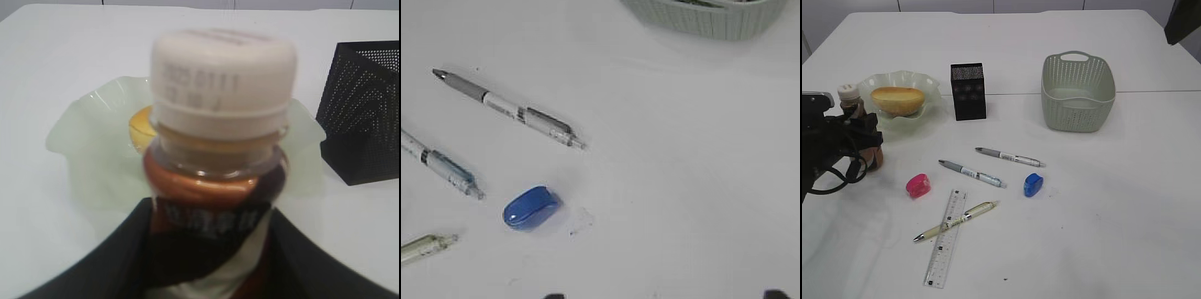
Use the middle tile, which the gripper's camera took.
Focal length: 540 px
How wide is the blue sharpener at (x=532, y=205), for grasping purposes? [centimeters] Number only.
4.3
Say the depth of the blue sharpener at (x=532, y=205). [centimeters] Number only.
41.1
